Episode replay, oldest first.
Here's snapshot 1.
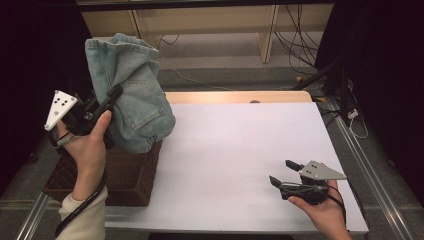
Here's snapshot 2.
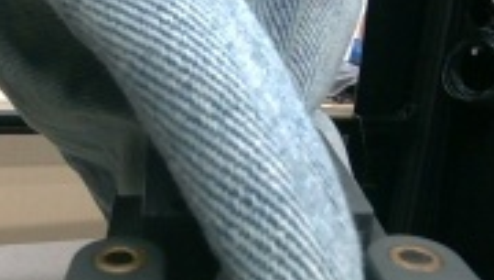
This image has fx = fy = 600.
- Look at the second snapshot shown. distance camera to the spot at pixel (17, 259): 2.3 meters
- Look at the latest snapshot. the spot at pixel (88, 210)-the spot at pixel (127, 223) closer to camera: The spot at pixel (127, 223)
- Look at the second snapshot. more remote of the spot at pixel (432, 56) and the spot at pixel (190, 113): The spot at pixel (432, 56)
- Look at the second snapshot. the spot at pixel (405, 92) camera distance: 1.6 meters
